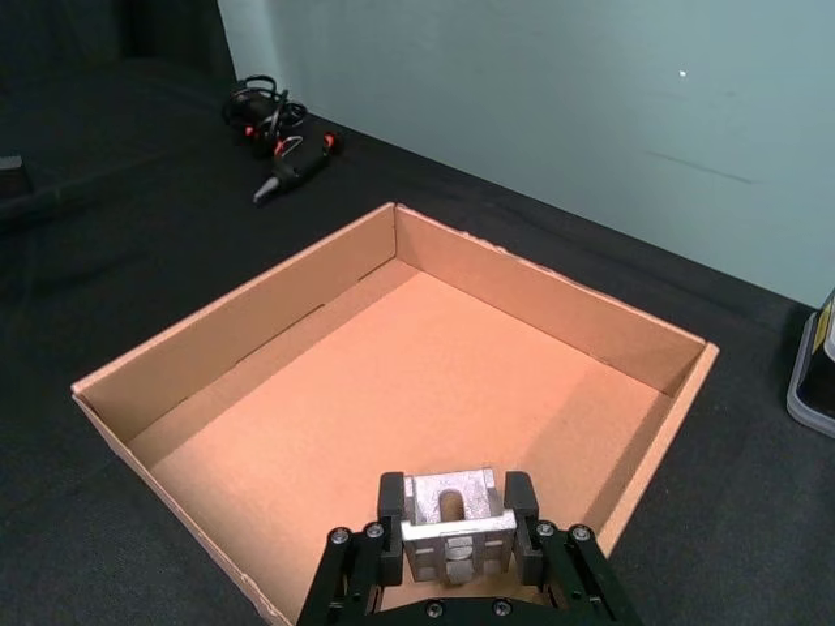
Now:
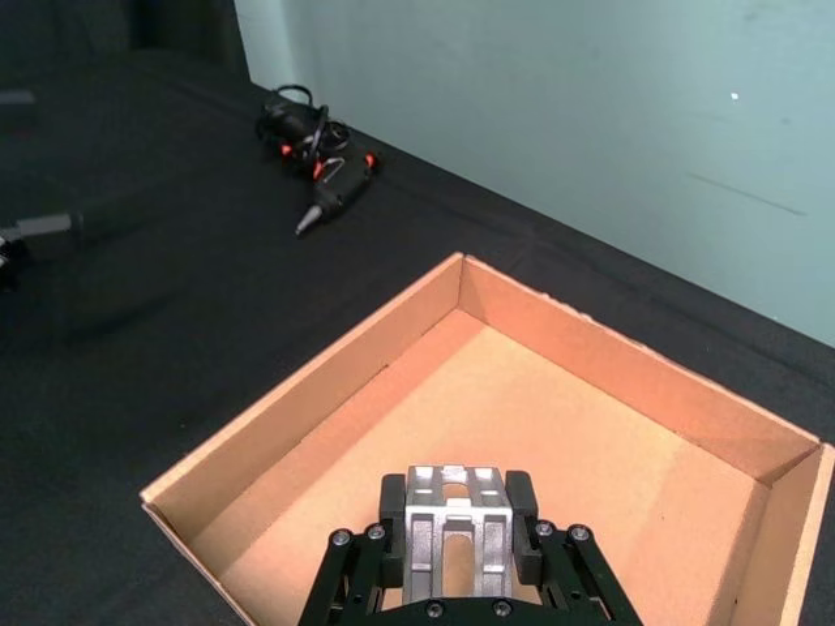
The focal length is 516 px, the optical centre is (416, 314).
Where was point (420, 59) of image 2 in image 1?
[396, 61]
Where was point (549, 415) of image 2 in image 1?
[470, 342]
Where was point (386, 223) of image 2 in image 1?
[340, 192]
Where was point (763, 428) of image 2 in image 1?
[659, 338]
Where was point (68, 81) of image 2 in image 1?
[59, 85]
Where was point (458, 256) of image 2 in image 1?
[389, 205]
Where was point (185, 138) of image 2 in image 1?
[162, 129]
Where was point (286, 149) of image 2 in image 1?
[249, 130]
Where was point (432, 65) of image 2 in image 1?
[407, 67]
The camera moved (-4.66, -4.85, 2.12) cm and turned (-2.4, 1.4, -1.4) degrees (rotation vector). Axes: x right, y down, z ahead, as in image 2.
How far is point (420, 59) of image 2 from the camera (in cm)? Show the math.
Same point in image 1: (396, 61)
Lens distortion: small
With the camera's turn undone = (396, 61) rotated by (2.4, -1.4, 1.4) degrees = (389, 33)
Shift in x = 389 - 420 = -31 px
Pixels from centre = 389 - 416 = -27 px
Depth = (focal length * move right - pixels from centre * move ahead) / shift = (516 * (-4.66) - (-27) * 2.12) / (-31) = (-2404.56 - (-57.24)) / (-31) = -2347.32 / (-31) = 75.7 cm
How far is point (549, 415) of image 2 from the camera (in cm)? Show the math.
Same point in image 1: (470, 342)
Lens distortion: small
With the camera's turn undone = (470, 342) rotated by (2.4, -1.4, 1.4) degrees = (457, 321)
Shift in y = 321 - 415 = -94 px
Pixels from centre = 321 - 314 = 7 px
Depth = (focal length * move down - pixels from centre * move ahead) / shift = (516 * (-4.85) - 7 * 2.12) / (-94) = (-2502.6 - 14.84) / (-94) = -2517.44 / (-94) = 26.8 cm
